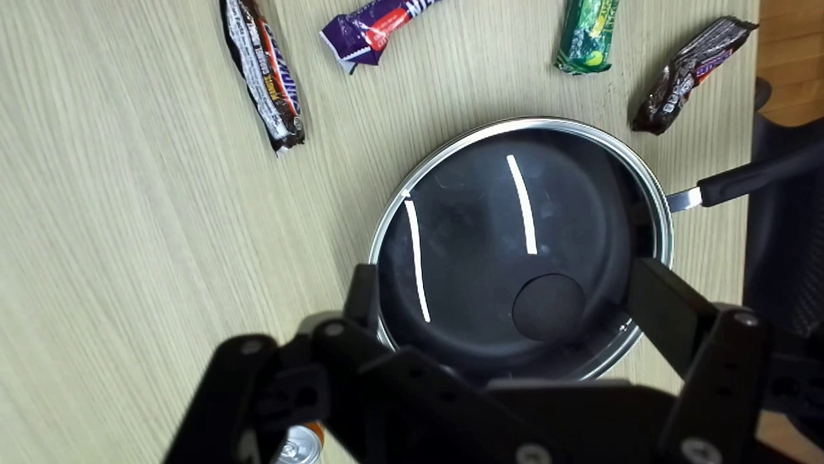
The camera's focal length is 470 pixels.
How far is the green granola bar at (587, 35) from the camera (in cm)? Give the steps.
Physical span ~ 4.1 cm
Edges: (562, 32), (611, 39)
Span in pixels = sqrt((611 - 562)**2 + (39 - 32)**2) = 49 px
Depth = focal length * physical span / span in pixels = 470 * 4.1 / 49 = 39.3 cm
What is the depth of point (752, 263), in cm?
79.7
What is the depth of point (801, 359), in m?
0.105
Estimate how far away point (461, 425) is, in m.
0.075
